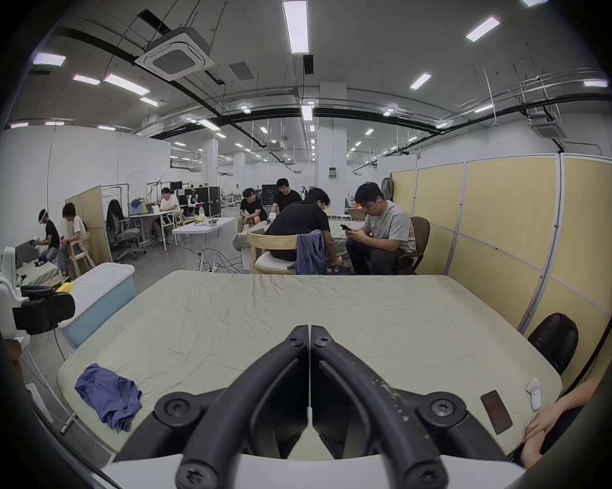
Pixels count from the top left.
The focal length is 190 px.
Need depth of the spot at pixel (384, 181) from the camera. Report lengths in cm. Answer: About 303.1 centimeters.
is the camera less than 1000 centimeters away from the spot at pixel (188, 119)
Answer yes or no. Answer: Yes.
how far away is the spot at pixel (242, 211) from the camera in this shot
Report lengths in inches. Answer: About 141.4 inches.
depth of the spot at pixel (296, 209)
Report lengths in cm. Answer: About 141.9 centimeters.
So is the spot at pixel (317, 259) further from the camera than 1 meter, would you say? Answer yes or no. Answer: Yes.
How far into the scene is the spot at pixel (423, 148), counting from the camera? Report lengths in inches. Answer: About 292.3 inches.
